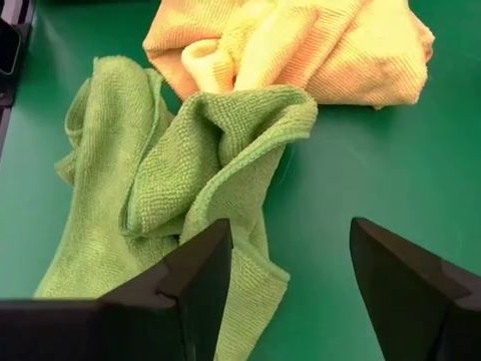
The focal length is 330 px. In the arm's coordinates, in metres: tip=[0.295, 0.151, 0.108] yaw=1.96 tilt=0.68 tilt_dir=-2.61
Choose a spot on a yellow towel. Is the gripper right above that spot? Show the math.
Yellow towel: at (344, 48)
Where the gripper would land: (296, 259)
Error right in the picture: about 0.034 m
Error up in the picture: about 0.123 m
Picture right, in the arm's axes = (cos(yaw), sin(yaw)) = (cos(1.96), sin(1.96)) = (-0.379, 0.925)
Picture up, in the arm's axes = (-sin(yaw), cos(yaw)) = (-0.925, -0.379)
Move = error right * picture right + error up * picture up = 0.034 * (-0.379, 0.925) + 0.123 * (-0.925, -0.379) = (-0.127, -0.015) m
Target = tip + move = (0.295, 0.151) + (-0.127, -0.015) = (0.168, 0.136) m
Length of the move = sqrt((-0.127)^2 + (-0.015)^2) = 0.128 m
Lined up (within 0.02 m)? 0.128 >= 0.02, so no
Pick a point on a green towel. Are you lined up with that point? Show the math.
Green towel: at (165, 173)
Where the gripper would land: (296, 259)
Error right in the picture: about -0.063 m
Error up in the picture: about 0.036 m
Picture right, in the arm's axes = (cos(yaw), sin(yaw)) = (cos(1.96), sin(1.96)) = (-0.379, 0.925)
Picture up, in the arm's axes = (-sin(yaw), cos(yaw)) = (-0.925, -0.379)
Move = error right * picture right + error up * picture up = -0.063 * (-0.379, 0.925) + 0.036 * (-0.925, -0.379) = (-0.009, -0.072) m
Target = tip + move = (0.295, 0.151) + (-0.009, -0.072) = (0.286, 0.079) m
Length of the move = sqrt((-0.009)^2 + (-0.072)^2) = 0.073 m
Lined up (within 0.02 m)? 0.073 >= 0.02, so no
